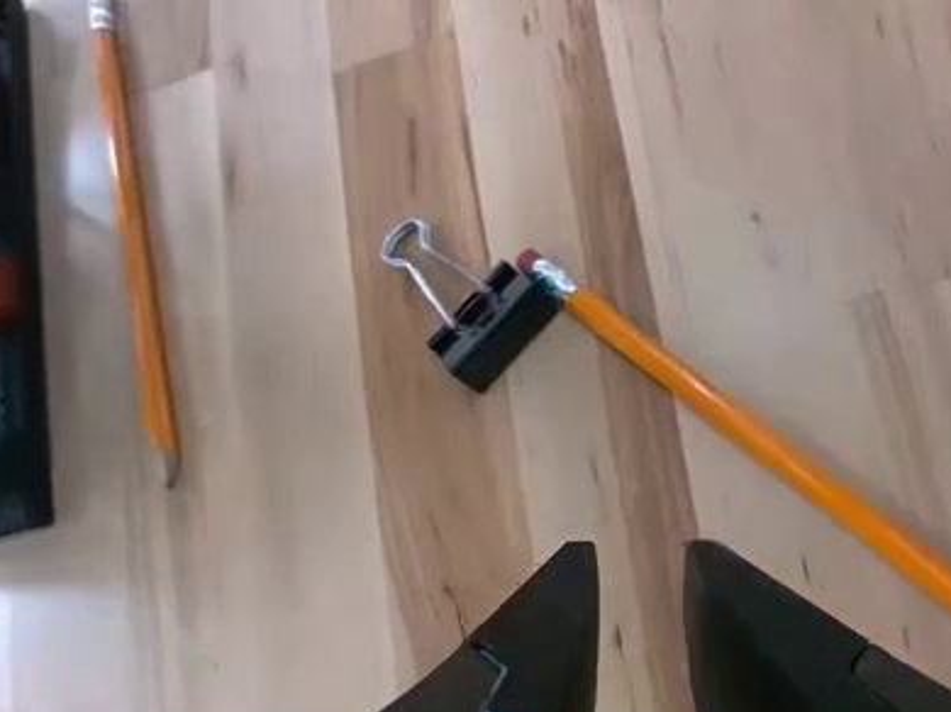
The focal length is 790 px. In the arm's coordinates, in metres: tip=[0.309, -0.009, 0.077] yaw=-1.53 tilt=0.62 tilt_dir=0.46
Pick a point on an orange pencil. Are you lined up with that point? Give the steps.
Orange pencil: at (910, 557)
Going straight down, the gripper lands at: (730, 595)
Error right in the image ≈ 0.042 m
Error up in the image ≈ 0.008 m
Image right, in the arm's axes = (cos(yaw), sin(yaw)) = (cos(-1.53), sin(-1.53)) = (0.041, -0.999)
Image up, in the arm's axes = (-sin(yaw), cos(yaw)) = (0.999, 0.041)
Move = error right * image right + error up * image up = 0.042 * (0.041, -0.999) + 0.008 * (0.999, 0.041) = (0.010, -0.042) m
Target = tip + move = (0.309, -0.009) + (0.010, -0.042) = (0.319, -0.051) m
Length of the move = sqrt(0.010^2 + (-0.042)^2) = 0.043 m
Lined up (within 0.02 m)? 0.043 >= 0.02, so no
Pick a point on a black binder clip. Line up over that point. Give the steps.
Black binder clip: at (510, 308)
Going straight down, the gripper lands at: (730, 595)
Error right in the image ≈ -0.053 m
Error up in the image ≈ 0.076 m
Image right, in the arm's axes = (cos(yaw), sin(yaw)) = (cos(-1.53), sin(-1.53)) = (0.041, -0.999)
Image up, in the arm's axes = (-sin(yaw), cos(yaw)) = (0.999, 0.041)
Move = error right * image right + error up * image up = -0.053 * (0.041, -0.999) + 0.076 * (0.999, 0.041) = (0.074, 0.056) m
Target = tip + move = (0.309, -0.009) + (0.074, 0.056) = (0.383, 0.047) m
Length of the move = sqrt(0.074^2 + 0.056^2) = 0.093 m
Lined up before moving (within 0.02 m)? 0.093 >= 0.02, so no
